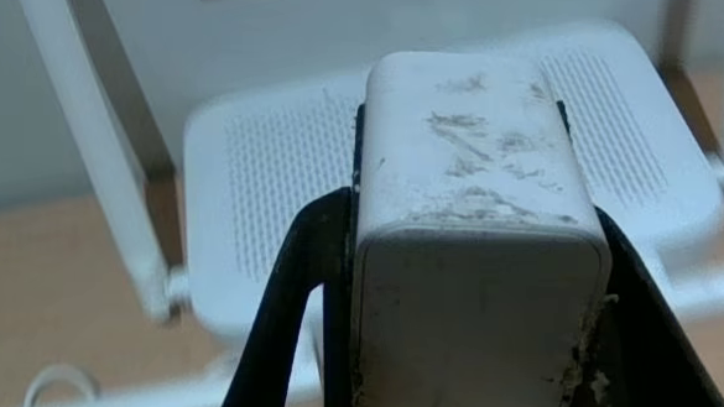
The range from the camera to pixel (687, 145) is 32.2 centimeters.
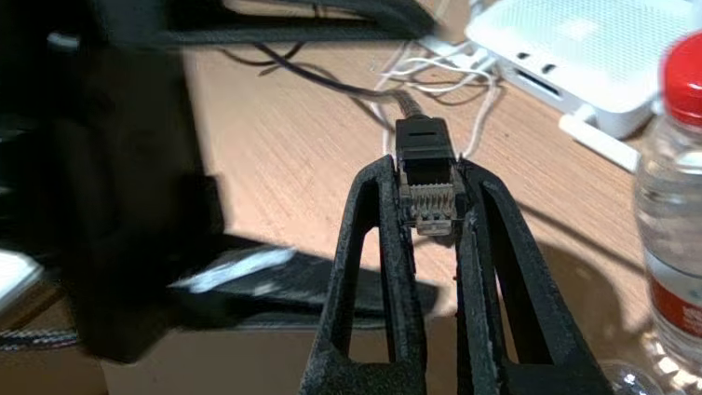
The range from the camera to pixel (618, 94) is 42.7 centimeters.
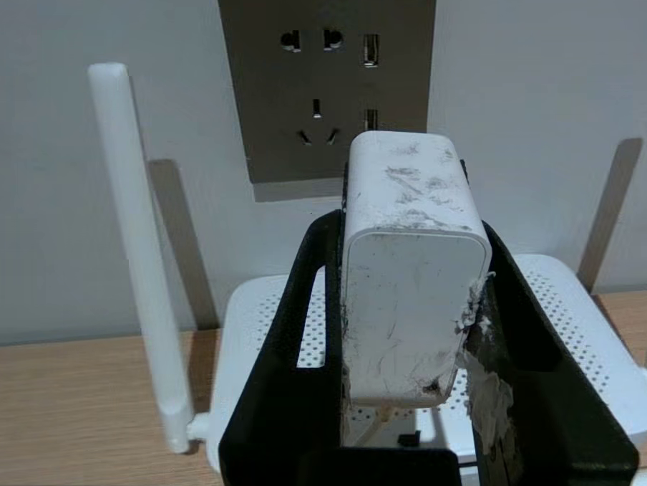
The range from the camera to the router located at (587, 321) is 24.0 centimeters.
